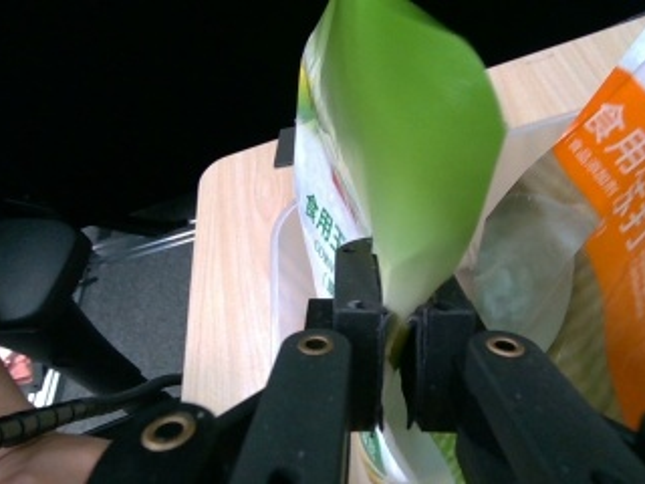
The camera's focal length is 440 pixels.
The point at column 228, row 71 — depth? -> Around 32.6 inches.
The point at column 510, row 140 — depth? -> Around 7.7 inches.
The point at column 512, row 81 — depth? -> Around 13.2 inches.
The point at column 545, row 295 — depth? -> Around 6.5 inches.
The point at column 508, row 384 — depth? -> Around 2.3 inches.
